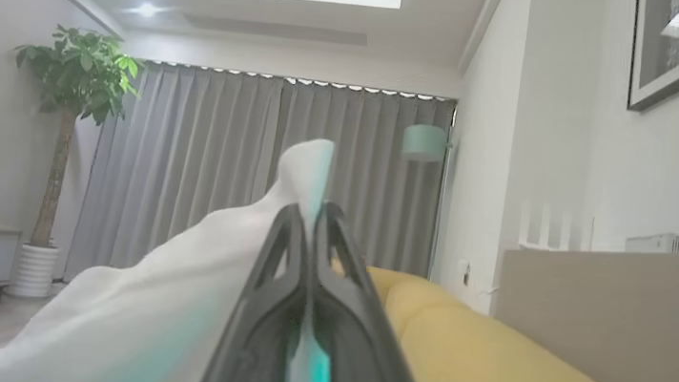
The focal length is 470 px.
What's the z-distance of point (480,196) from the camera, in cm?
227.6
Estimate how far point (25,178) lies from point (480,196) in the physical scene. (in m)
3.088
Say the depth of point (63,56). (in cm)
315.6
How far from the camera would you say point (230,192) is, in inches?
154.2
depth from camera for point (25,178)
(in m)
3.221
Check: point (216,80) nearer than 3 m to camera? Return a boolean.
false
